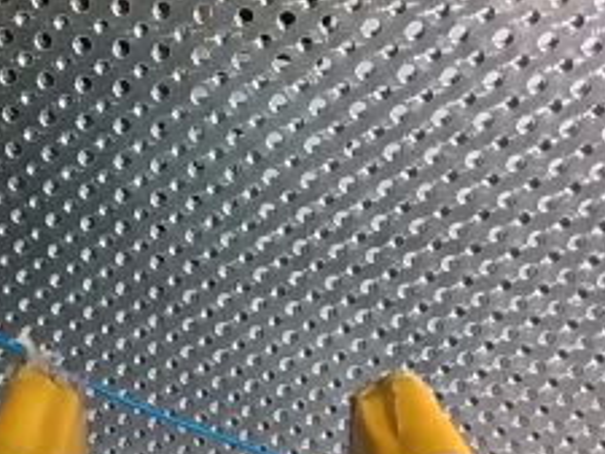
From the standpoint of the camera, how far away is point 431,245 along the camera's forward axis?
0.434 meters

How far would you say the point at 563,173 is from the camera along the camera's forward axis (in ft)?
1.359

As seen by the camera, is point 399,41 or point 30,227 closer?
point 399,41

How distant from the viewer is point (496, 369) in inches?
18.28

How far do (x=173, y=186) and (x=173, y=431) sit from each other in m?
0.166

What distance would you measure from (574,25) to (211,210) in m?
0.192

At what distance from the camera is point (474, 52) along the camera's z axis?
391mm

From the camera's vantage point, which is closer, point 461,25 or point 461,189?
point 461,25

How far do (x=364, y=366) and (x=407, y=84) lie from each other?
0.537 feet

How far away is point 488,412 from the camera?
47.7 cm

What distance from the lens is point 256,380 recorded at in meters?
0.476

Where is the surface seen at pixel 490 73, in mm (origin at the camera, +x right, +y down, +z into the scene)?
(86, -71, 396)

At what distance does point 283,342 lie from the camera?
0.464 metres

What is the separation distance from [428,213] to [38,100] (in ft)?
0.683

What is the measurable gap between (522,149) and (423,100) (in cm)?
5.4

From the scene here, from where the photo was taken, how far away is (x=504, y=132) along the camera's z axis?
16.01 inches

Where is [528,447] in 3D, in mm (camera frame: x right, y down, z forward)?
(131, 129, 486)

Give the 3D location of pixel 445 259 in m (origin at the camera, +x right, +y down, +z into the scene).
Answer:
(0.074, 0.017, 0.437)

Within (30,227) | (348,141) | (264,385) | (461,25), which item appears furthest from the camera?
(264,385)

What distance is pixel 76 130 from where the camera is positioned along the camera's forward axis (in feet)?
1.358

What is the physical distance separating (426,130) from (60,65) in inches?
7.23

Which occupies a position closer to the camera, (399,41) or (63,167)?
(399,41)

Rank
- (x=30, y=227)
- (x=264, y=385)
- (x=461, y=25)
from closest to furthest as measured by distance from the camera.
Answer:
(x=461, y=25) → (x=30, y=227) → (x=264, y=385)
